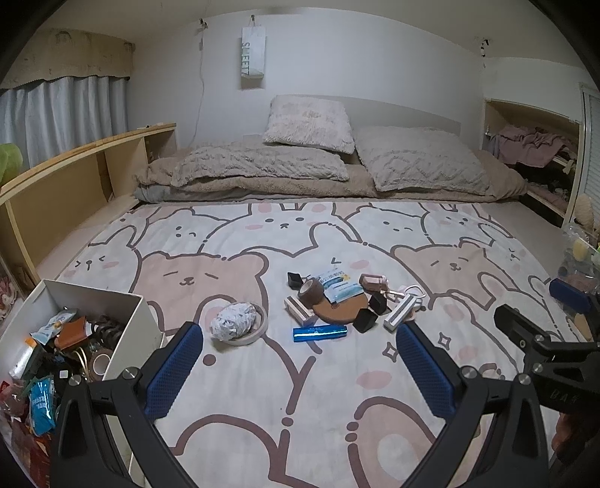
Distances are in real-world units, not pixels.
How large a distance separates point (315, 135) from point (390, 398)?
0.923 m

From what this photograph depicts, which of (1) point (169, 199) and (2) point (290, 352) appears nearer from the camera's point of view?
(2) point (290, 352)

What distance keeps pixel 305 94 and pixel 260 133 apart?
0.316 meters

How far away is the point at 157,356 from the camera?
75mm

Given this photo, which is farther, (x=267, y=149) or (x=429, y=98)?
(x=429, y=98)

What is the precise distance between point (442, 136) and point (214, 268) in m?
1.221

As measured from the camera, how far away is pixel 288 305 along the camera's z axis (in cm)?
36.3

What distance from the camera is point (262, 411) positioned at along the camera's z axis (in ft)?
0.749

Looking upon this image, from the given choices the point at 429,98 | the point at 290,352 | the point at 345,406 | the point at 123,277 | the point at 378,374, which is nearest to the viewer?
the point at 345,406

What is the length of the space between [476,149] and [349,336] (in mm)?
1542

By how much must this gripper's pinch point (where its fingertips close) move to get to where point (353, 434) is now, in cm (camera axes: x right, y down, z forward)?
(6.3, 16.5, 6.9)

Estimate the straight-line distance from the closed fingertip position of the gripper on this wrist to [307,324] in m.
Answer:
0.230

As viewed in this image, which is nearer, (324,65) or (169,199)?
(169,199)

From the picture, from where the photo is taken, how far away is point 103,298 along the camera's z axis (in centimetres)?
22.8

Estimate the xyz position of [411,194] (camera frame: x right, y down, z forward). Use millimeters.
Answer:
(454, -252, 813)

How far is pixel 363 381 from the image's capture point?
0.851ft

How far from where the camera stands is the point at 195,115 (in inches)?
38.50

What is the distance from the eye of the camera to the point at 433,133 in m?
0.920

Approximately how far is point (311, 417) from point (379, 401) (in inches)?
3.42

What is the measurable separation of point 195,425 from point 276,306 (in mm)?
238

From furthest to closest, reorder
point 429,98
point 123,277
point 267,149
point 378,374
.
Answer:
point 429,98, point 267,149, point 123,277, point 378,374

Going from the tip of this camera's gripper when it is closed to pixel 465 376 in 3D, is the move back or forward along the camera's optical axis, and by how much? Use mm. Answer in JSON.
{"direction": "back", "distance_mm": 72}

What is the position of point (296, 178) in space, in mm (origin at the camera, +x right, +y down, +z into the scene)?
(-3, -286, 797)

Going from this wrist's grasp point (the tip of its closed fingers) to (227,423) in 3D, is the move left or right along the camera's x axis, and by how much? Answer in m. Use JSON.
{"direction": "left", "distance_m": 0.083}

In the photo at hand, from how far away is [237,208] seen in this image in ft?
2.350

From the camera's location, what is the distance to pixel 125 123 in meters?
0.867

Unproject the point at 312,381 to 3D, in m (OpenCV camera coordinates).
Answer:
(0.019, 0.159, 0.267)
